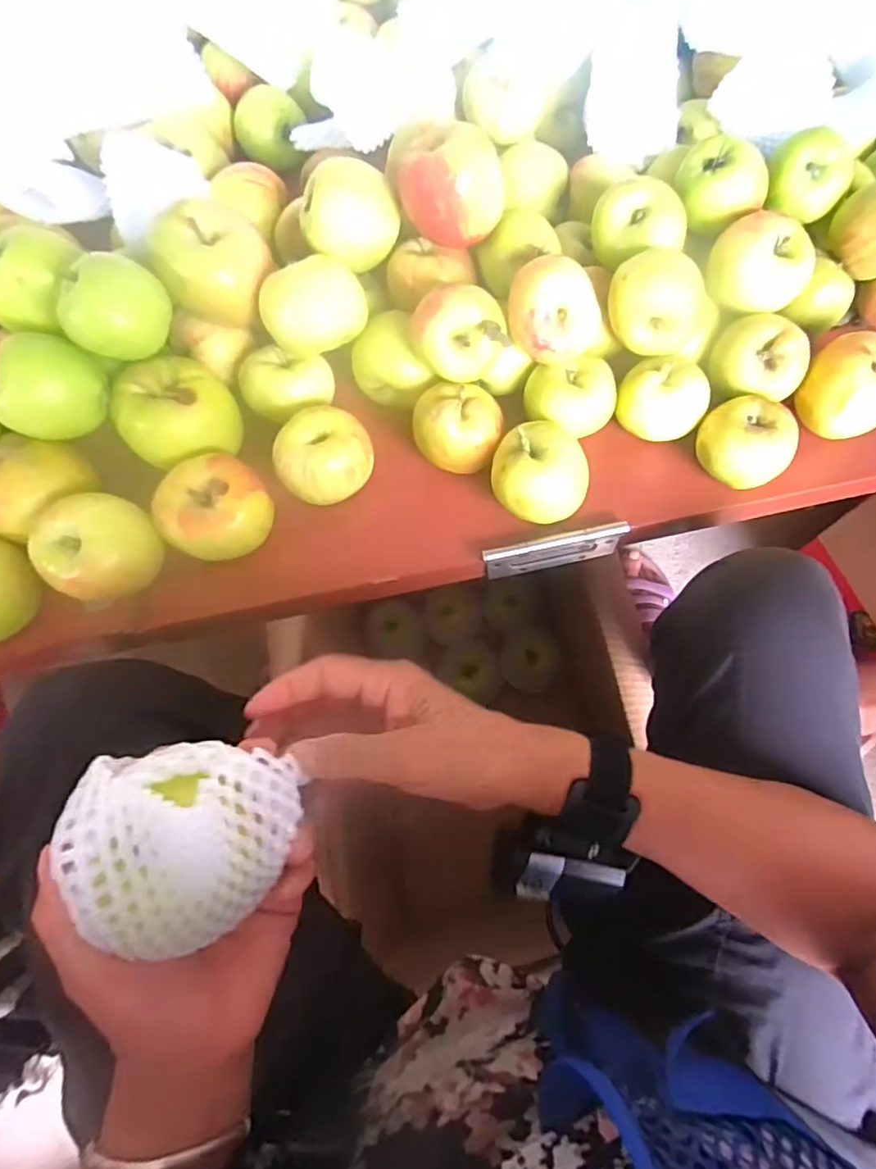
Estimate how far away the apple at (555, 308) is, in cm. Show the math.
Edge pixels: (553, 255), (553, 361)
Physical size ≈ 6.9 cm
Apparent size = 361 − 255 = 106 px
Focal length ≈ 600 px
Depth = focal length × physical size ÷ apparent size = 600 × 6.9 ÷ 106 = 39.1 cm
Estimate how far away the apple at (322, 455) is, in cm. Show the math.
Edge pixels: (271, 455), (374, 455)
Physical size ≈ 7.2 cm
Apparent size = 374 − 271 = 103 px
Depth = focal length × physical size ÷ apparent size = 600 × 7.2 ÷ 103 = 41.9 cm
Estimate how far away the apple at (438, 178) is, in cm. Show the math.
Edge pixels: (455, 121), (456, 249)
Physical size ≈ 8.4 cm
Apparent size = √((456 − 455)² + (249 − 121)²) = 128 px
Depth = focal length × physical size ÷ apparent size = 600 × 8.4 ÷ 128 = 39.4 cm
